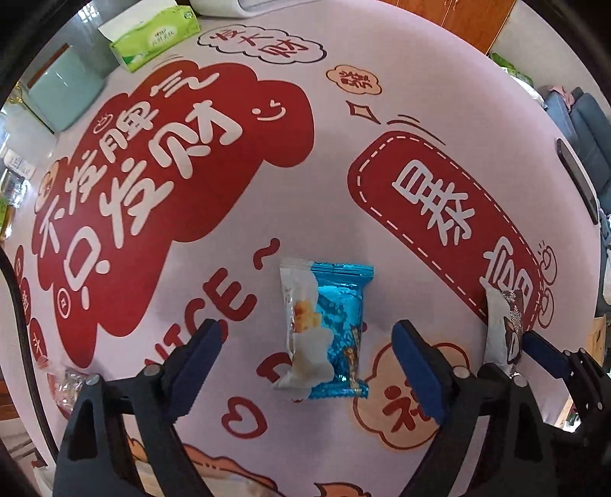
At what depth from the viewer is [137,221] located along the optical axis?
0.141 meters

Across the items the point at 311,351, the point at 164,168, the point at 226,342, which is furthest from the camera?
the point at 164,168

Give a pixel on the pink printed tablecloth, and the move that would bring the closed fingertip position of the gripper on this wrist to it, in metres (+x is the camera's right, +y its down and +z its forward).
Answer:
[336, 161], offset (0.022, -0.102, 0.020)

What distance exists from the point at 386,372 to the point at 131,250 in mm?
190

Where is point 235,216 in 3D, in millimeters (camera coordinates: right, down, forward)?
(-43, -27, 142)

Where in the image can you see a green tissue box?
[152, 38]

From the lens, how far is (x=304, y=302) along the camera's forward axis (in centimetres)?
11.4

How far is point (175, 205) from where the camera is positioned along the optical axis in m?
0.143

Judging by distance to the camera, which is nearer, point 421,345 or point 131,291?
point 421,345

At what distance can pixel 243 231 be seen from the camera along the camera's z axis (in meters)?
0.140

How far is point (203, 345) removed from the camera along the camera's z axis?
0.087m

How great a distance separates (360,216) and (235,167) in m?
0.091

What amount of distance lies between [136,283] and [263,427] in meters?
0.126

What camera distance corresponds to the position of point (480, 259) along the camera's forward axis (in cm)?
13.7

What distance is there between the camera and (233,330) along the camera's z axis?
12.7 centimetres

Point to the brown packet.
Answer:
(503,328)

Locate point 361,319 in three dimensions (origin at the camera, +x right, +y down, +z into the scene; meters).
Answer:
(0.029, 0.031, 0.114)

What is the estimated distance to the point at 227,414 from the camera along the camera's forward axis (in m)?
0.116

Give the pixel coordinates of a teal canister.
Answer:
[64, 91]

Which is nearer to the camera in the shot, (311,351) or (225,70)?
(311,351)

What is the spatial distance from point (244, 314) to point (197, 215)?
0.072m
